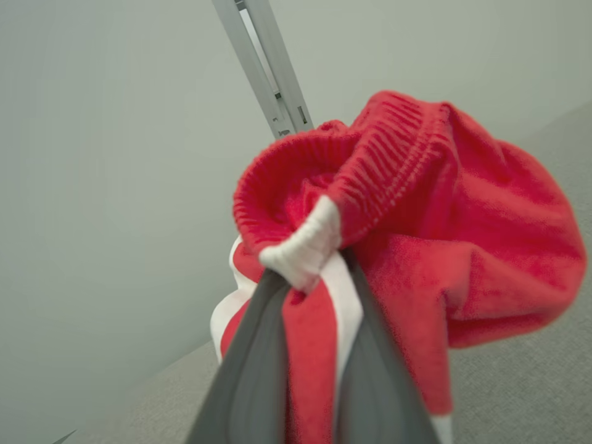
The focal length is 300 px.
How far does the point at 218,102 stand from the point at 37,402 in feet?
2.487

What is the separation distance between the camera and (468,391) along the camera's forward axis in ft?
0.775

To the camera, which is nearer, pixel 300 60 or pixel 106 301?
pixel 300 60

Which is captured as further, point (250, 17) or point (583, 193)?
point (250, 17)

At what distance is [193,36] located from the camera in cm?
43.9

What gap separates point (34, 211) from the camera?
18.72 inches

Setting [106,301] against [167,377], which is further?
[106,301]

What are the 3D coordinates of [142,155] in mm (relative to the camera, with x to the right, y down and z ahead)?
(-251, -111, 492)

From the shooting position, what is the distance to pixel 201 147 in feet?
1.698

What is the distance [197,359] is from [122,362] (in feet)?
1.389

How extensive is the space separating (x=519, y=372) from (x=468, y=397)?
0.149 feet

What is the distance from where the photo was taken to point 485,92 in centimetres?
67.2

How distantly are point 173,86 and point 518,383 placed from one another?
54.9 cm

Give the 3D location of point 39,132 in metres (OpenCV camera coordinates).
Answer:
(-0.375, -0.130, 0.428)

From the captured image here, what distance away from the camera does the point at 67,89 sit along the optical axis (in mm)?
416

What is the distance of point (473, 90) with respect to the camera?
0.656 m

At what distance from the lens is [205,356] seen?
1.230ft

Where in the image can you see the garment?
(462, 246)
